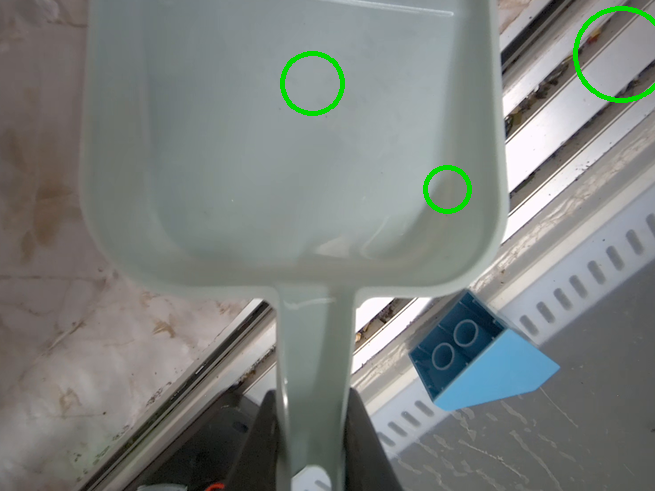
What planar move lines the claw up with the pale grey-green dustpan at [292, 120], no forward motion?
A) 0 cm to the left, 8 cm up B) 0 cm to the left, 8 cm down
A
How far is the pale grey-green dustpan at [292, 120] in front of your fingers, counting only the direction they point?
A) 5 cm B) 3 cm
A
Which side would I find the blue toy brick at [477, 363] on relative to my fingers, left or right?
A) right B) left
A
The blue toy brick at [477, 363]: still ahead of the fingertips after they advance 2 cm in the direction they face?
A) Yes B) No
A
